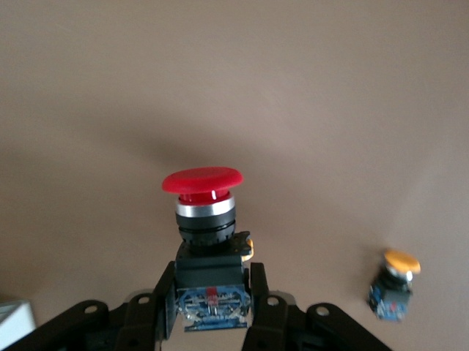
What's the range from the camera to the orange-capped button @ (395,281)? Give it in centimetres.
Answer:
33.5 centimetres
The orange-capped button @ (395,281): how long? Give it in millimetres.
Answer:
87 millimetres
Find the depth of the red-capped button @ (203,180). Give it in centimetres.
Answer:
13.4 centimetres
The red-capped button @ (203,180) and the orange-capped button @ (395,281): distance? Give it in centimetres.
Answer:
31.2 centimetres
